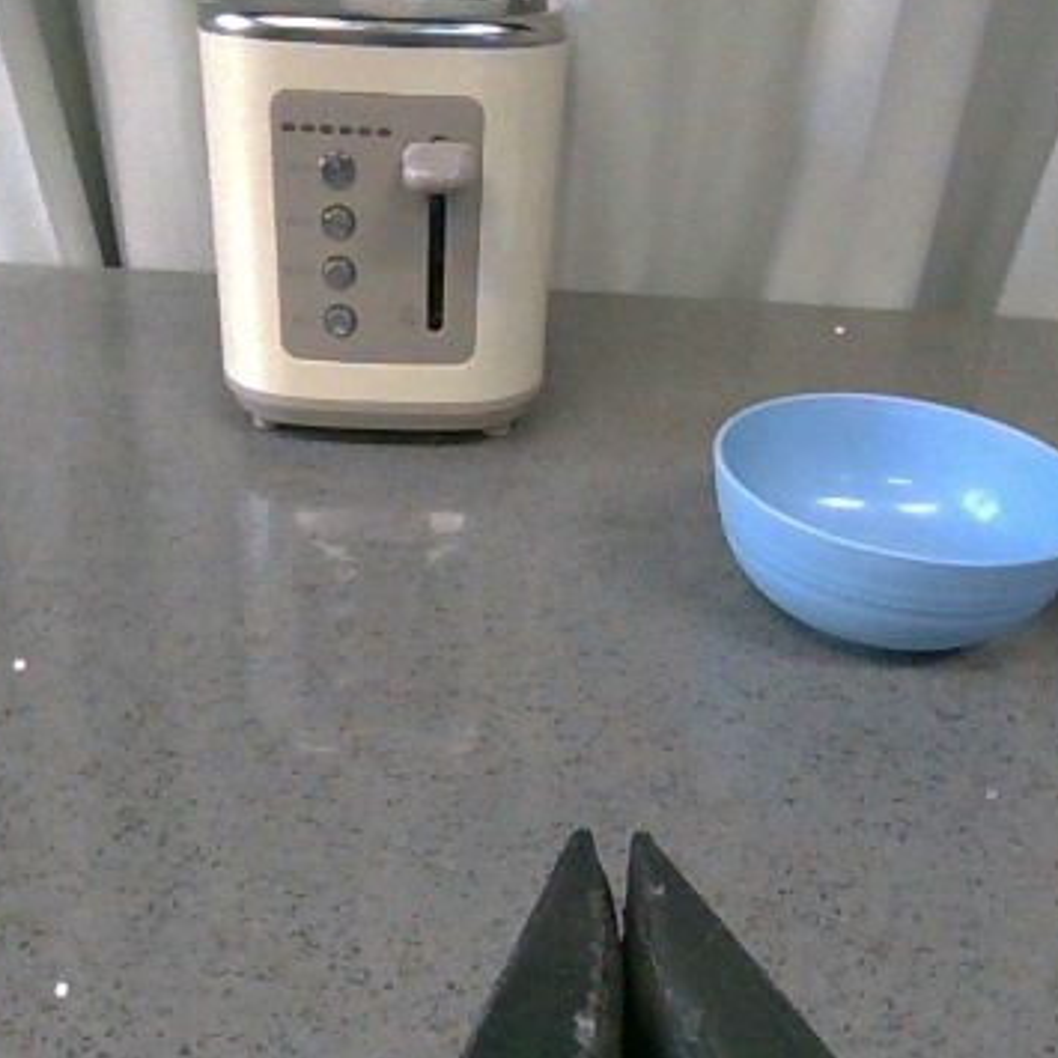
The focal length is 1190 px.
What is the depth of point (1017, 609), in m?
0.39
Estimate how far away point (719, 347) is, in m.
0.70
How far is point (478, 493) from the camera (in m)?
0.52
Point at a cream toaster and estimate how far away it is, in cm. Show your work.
Pixel: (379, 99)
Edges: (212, 193), (551, 200)
Size in the image = sqrt((551 - 212)^2 + (200 - 193)^2) = 339 px
Real size ≈ 14.2 cm
Distance from the camera = focal length * real size / size in the image = 1190 * 14.2 / 339 = 49.8 cm
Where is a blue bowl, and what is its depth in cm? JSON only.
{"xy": [910, 526], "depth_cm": 46.7}
